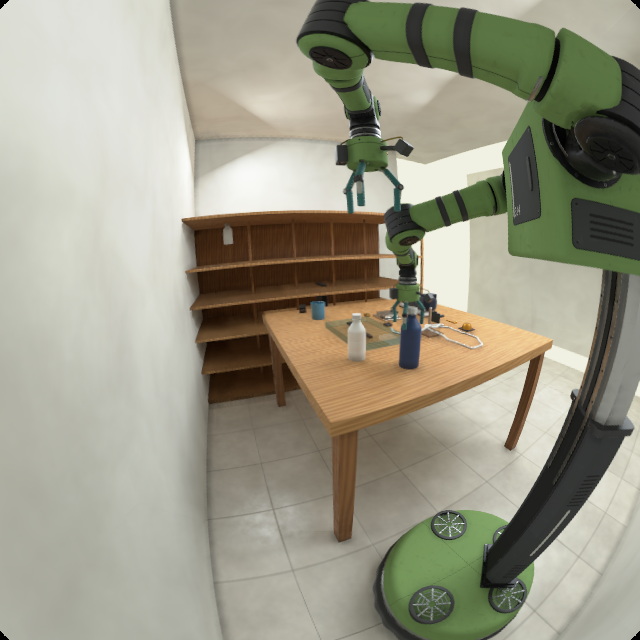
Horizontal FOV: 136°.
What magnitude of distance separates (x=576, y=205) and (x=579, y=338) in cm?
361.0

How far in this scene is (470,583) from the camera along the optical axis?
0.43m

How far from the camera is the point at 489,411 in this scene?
164.9cm

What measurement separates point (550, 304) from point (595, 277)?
0.78 meters

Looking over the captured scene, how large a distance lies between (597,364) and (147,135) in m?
1.49

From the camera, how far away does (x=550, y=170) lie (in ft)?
0.63

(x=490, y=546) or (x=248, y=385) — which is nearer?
(x=490, y=546)

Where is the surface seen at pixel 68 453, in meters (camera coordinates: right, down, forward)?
(-0.401, 0.213, 0.256)

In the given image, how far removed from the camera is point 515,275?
10.283 ft

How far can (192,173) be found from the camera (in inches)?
82.92

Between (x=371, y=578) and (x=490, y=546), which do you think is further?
(x=371, y=578)

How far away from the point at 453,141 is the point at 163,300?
3184 mm

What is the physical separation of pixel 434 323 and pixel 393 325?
0.25 m

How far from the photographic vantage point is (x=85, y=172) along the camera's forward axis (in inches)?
14.11

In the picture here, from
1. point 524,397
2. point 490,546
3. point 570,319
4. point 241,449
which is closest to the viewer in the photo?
point 490,546

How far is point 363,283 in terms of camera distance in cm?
255.1

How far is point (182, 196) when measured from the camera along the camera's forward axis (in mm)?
1634

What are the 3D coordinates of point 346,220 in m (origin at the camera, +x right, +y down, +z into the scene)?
(0.262, -0.982, 2.525)

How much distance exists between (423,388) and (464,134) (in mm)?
2789

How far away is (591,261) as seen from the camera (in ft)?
0.61

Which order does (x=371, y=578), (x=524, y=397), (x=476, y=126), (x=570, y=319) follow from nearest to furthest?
(x=371, y=578), (x=524, y=397), (x=476, y=126), (x=570, y=319)

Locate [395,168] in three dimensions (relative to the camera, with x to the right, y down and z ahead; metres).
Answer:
(0.946, -1.898, 2.914)

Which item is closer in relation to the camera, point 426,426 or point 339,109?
point 426,426
